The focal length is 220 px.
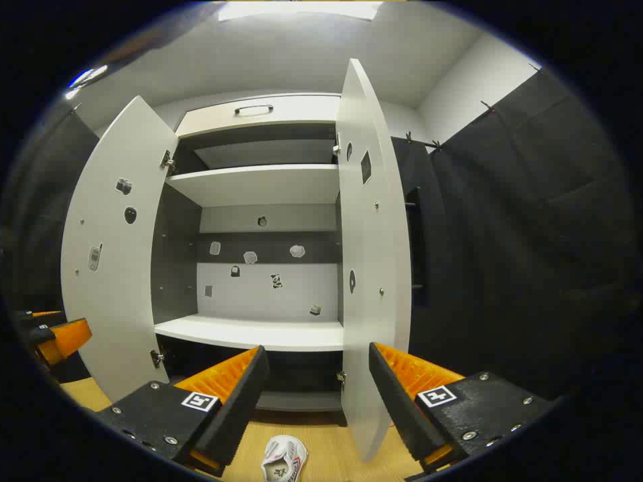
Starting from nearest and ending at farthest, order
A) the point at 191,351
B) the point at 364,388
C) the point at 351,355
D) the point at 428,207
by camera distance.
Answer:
the point at 364,388 < the point at 351,355 < the point at 191,351 < the point at 428,207

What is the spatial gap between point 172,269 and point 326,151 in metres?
0.651

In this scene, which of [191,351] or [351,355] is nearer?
[351,355]

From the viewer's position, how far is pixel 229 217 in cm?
74.3

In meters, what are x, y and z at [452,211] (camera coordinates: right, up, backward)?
(0.639, 0.164, -0.900)

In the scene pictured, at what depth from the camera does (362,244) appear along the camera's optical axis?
0.278 metres

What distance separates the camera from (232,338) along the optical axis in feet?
1.349

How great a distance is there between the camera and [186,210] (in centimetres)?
60.6

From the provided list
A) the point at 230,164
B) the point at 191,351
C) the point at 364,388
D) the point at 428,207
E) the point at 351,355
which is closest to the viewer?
the point at 364,388

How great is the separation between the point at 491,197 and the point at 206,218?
1.161m

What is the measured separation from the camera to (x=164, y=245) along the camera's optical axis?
488mm

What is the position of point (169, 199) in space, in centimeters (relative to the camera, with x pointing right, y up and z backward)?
(-43.9, 14.1, -49.7)

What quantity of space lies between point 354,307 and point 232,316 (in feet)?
1.762

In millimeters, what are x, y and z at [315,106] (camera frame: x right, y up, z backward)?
(-12, 446, -510)

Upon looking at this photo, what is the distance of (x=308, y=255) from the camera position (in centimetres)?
73.2

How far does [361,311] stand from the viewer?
0.274 metres

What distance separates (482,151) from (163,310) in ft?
4.596

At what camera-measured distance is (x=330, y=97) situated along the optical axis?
528 mm

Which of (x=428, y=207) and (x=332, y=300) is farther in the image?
(x=428, y=207)

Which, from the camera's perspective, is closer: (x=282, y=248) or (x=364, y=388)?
(x=364, y=388)

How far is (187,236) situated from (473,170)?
123.1cm

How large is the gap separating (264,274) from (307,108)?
0.618m

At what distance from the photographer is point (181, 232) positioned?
0.579 m
